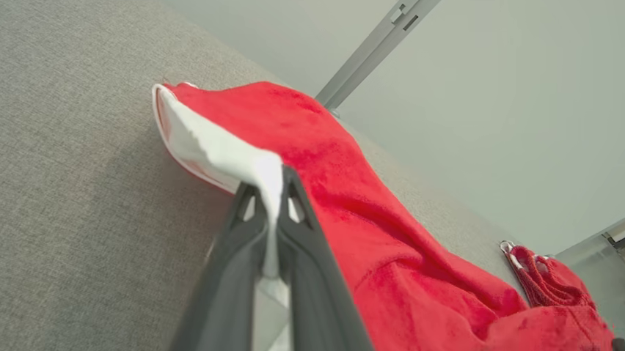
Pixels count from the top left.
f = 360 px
closer to camera (the white cloth seen at (271,198) vs the spot at (391,232)): the white cloth seen at (271,198)
deeper of the spot at (596,109) and the spot at (328,143): the spot at (596,109)
further back: the spot at (159,39) or the spot at (48,241): the spot at (159,39)
